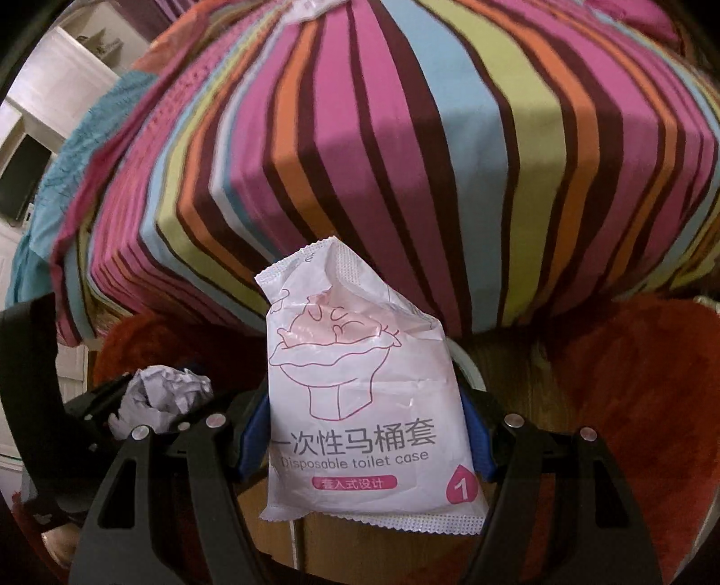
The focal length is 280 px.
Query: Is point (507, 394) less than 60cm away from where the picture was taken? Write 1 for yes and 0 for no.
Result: 1
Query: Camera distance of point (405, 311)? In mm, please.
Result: Around 111mm
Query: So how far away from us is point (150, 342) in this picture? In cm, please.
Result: Around 23.8cm
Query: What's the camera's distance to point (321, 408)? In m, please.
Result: Around 0.088m
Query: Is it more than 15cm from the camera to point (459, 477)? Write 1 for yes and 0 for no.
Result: 0
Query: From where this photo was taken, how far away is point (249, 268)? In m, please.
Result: Around 0.226m
